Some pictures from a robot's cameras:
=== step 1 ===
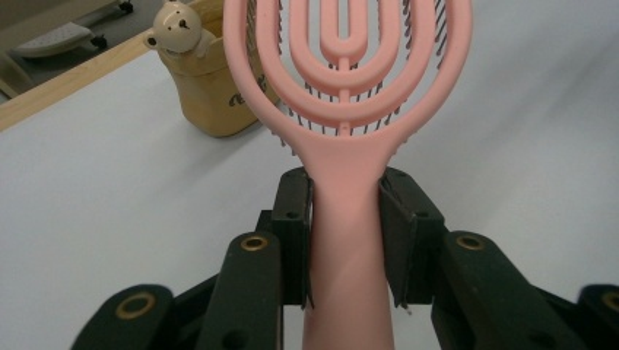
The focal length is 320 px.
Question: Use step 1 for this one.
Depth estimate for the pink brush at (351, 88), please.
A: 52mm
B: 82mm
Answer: B

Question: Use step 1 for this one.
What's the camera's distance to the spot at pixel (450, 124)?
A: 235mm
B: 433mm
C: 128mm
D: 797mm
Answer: A

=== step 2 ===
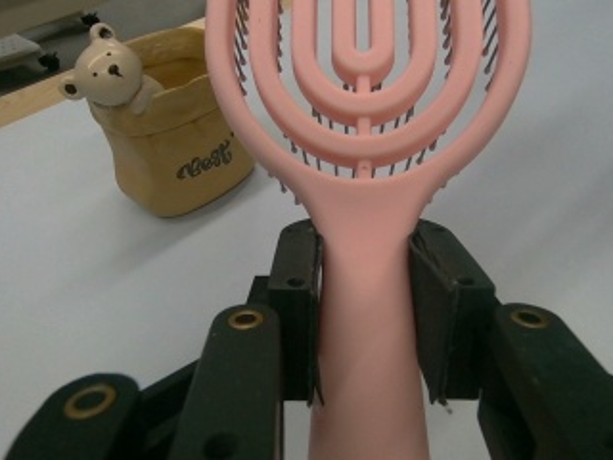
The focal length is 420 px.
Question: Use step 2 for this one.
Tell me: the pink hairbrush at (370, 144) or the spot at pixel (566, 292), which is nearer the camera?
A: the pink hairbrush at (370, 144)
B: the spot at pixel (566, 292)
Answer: A

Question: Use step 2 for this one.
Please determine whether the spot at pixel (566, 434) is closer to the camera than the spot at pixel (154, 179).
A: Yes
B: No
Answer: A

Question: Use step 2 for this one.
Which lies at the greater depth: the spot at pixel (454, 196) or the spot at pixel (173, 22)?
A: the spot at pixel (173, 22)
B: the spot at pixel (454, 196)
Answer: A

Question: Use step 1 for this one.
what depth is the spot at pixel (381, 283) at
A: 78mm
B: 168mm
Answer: A

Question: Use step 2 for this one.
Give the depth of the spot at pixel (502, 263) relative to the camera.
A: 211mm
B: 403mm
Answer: A

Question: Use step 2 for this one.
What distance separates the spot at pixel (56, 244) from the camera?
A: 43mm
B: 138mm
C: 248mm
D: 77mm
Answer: C

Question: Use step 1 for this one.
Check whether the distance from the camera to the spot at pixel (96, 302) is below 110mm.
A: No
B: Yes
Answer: A

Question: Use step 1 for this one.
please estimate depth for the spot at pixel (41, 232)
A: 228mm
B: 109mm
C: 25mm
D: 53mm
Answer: A

